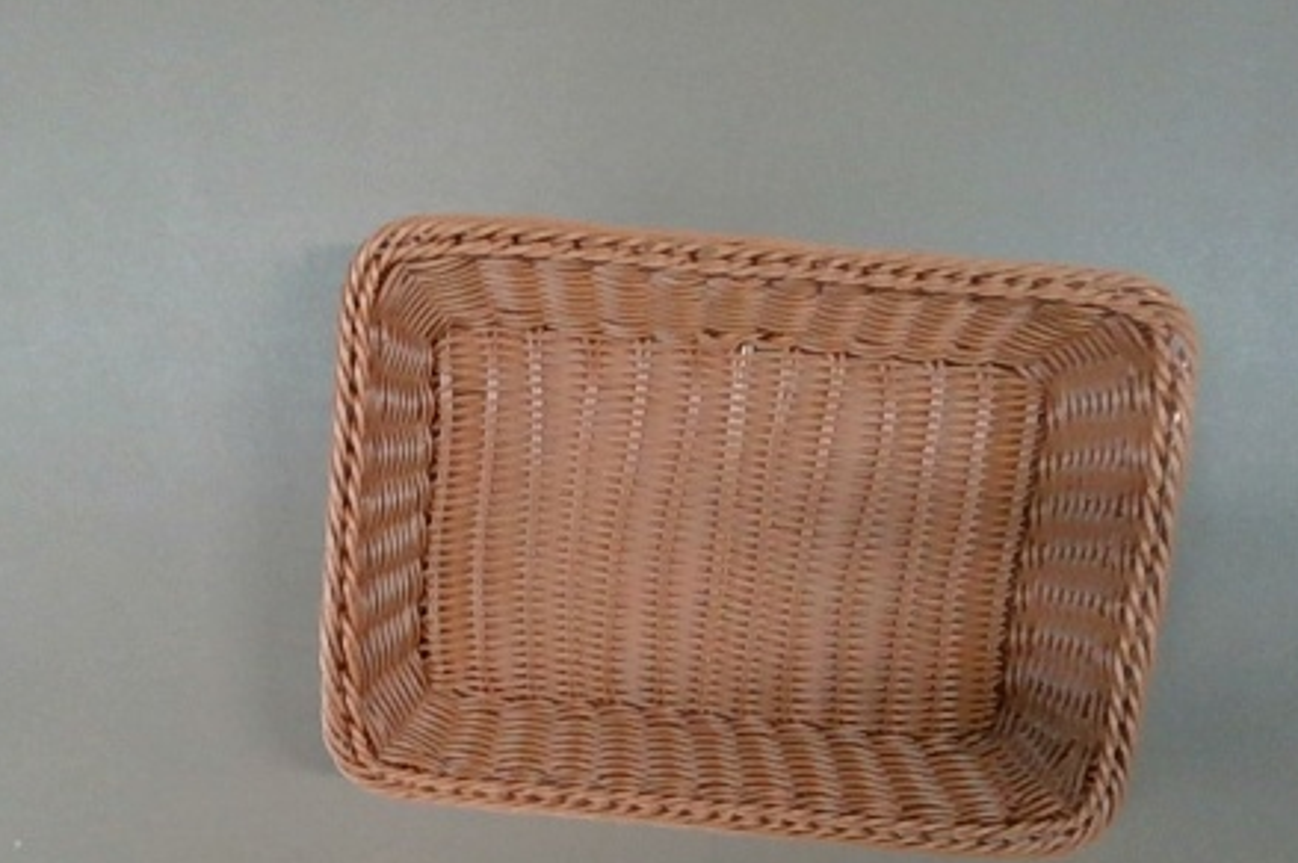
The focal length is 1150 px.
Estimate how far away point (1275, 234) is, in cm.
50.4
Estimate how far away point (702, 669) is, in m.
0.55
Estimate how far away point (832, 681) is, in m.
0.54
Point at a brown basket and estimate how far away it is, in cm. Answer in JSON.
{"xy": [725, 533], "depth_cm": 53.5}
